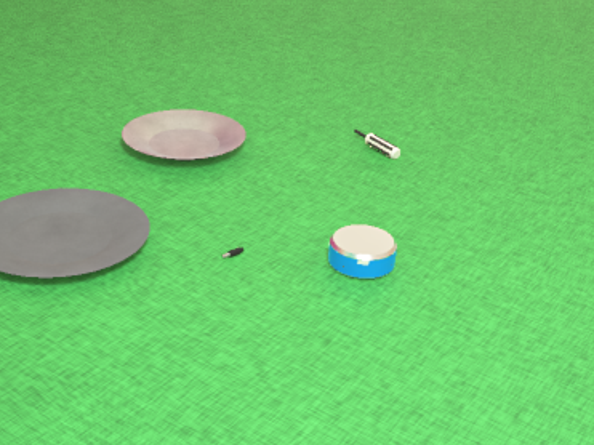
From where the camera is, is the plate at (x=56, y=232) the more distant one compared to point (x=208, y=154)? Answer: No.
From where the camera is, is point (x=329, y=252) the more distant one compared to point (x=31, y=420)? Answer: Yes.
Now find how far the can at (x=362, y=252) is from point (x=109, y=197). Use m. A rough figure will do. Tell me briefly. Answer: About 0.4 meters apart.
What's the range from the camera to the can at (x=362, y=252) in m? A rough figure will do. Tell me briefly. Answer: About 1.1 meters.
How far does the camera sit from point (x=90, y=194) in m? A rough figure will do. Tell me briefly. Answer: That's 1.3 meters.
